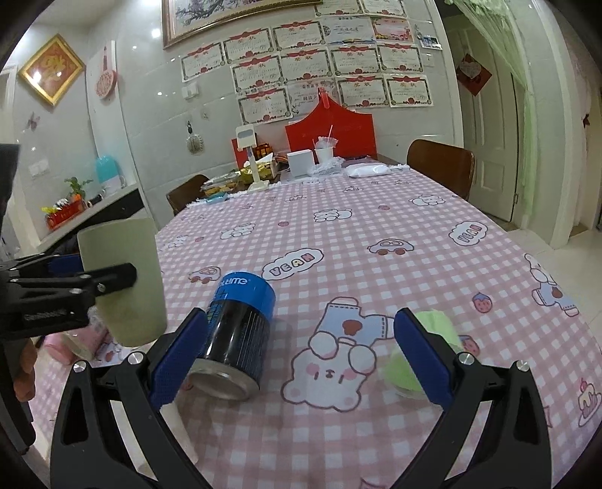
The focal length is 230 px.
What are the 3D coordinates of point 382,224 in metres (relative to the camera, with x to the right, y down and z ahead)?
(0.148, -0.037, 0.397)

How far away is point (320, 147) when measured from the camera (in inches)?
32.95

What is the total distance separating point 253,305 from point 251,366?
0.059m

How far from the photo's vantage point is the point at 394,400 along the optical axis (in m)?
0.143

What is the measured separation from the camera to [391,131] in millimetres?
1127

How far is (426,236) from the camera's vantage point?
0.332 m

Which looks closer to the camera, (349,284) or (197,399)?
(197,399)

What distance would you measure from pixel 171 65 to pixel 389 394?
1.670 meters

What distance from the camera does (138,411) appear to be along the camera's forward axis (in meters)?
0.042

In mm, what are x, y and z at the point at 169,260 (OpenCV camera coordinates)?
(-279, 32, 441)

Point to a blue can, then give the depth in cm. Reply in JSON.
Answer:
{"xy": [235, 331], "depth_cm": 16.8}

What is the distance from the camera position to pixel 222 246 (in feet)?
1.455

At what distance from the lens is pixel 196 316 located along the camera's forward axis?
3.90 inches

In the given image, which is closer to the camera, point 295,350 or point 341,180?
point 295,350

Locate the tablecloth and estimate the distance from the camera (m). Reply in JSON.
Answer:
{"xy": [376, 226], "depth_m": 0.396}

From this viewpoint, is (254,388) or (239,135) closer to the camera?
(254,388)

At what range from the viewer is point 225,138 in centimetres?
117.7

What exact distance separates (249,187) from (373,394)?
79.7cm

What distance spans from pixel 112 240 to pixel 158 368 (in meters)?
0.117
